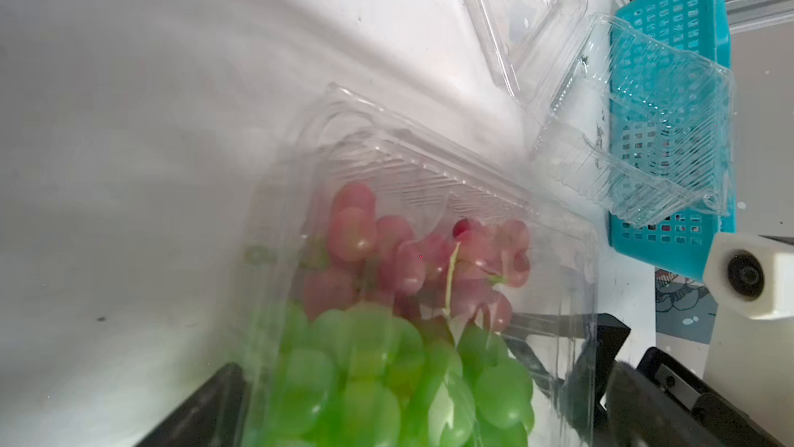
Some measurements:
1. Depth reading at the turquoise basket at <674, 244>? (Unit: cm)
38.3 cm
2. How much farther forward along the gripper's pointing direction is the container at <604, 86> than the fingertips? (Unit: cm)
37.4 cm
3. How far left or right should I steer the arm to line up with the container at <604, 86>? (Unit: cm)
21.5 cm to the right
4. Looking at this frame, should the TCP go left to align with the turquoise basket at <674, 244>?
Nope
